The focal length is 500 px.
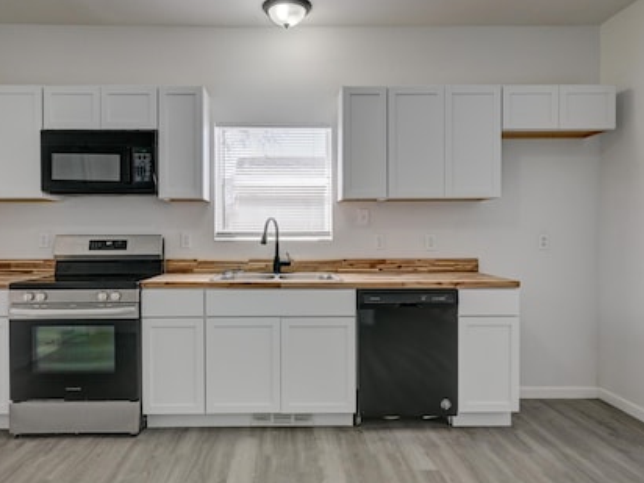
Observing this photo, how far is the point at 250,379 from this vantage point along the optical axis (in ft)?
10.2

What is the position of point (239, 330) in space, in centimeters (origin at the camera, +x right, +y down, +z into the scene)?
(-51, 55, 309)

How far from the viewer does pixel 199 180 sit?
3349 millimetres

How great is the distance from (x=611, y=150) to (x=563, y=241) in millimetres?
723

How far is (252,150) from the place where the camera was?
12.4 ft

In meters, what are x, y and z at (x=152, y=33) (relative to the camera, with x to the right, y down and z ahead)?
(-1.27, -1.55, 3.68)

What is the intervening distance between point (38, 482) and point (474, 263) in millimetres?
3105

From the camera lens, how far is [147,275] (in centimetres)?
355

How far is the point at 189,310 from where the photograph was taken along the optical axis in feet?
10.1

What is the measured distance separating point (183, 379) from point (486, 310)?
1931mm

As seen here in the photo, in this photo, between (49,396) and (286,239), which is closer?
(49,396)

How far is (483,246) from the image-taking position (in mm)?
3883

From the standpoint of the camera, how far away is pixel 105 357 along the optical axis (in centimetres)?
301

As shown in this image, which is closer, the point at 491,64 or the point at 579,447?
the point at 579,447

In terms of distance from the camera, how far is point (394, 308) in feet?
10.4

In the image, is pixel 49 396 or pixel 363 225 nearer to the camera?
pixel 49 396

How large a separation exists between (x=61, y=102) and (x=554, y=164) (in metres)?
3.56

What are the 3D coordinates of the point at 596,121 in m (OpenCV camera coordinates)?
(1.86, -0.82, 3.58)

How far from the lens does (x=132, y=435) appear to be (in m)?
3.01

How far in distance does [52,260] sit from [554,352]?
3815 millimetres

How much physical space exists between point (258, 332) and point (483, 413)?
1508mm
